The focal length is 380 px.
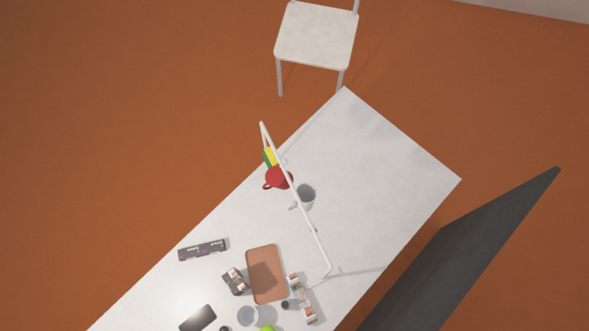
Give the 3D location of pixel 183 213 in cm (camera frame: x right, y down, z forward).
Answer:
(-67.7, 29.5, 234.2)

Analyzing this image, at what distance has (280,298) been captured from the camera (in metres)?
1.56

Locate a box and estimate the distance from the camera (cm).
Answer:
(302, 299), 152.4 cm

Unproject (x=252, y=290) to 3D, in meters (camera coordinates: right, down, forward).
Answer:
(-0.171, 0.513, 1.569)

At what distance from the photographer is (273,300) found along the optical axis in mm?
1556

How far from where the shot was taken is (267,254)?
5.311 ft

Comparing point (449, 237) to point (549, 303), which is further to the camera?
point (549, 303)

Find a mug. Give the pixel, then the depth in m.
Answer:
[277, 178], 1.291 m

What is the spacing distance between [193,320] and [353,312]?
979 mm

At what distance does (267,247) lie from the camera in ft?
5.34

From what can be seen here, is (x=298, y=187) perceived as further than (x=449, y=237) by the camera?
No

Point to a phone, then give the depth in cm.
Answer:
(198,320), 152.6 cm

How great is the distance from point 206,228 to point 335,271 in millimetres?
582

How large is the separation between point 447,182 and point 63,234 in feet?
7.16

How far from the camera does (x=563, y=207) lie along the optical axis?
92.40 inches

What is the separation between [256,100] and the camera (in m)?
2.61

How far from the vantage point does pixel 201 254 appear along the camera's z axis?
5.199ft

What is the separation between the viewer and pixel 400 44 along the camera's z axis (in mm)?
2765

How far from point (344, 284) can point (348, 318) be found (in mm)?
669
